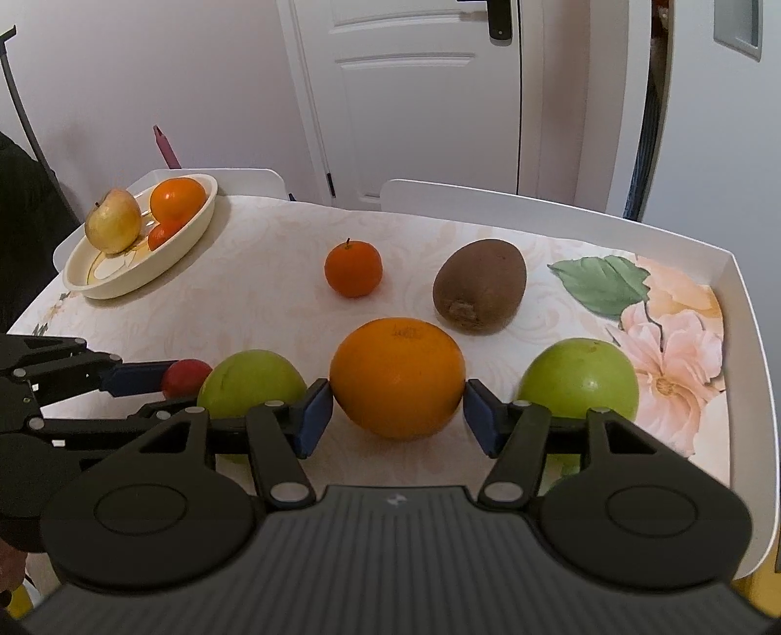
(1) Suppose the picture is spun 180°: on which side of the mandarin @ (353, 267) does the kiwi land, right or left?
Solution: Left.
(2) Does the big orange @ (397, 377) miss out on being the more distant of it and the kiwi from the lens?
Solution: Yes.
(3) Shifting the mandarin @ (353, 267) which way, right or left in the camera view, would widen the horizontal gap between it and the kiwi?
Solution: Left.
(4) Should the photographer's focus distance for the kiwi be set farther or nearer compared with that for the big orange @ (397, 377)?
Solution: Farther.
